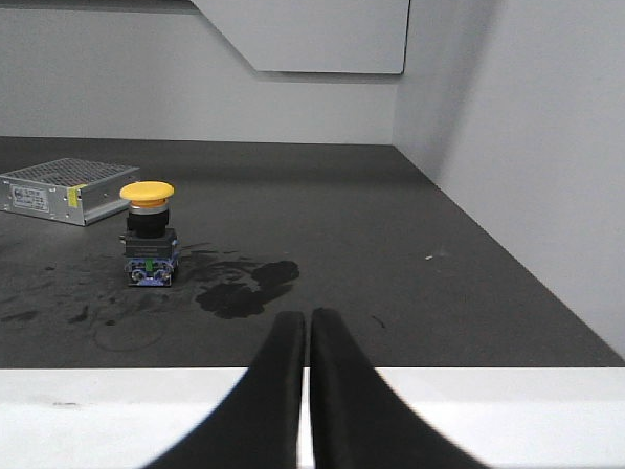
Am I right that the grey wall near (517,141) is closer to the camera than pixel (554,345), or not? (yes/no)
no
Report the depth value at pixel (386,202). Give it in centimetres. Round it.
63 centimetres
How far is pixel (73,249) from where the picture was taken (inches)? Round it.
18 inches
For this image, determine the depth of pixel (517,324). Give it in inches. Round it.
15 inches
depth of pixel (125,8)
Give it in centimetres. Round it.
88 centimetres
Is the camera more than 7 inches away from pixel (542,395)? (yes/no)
yes
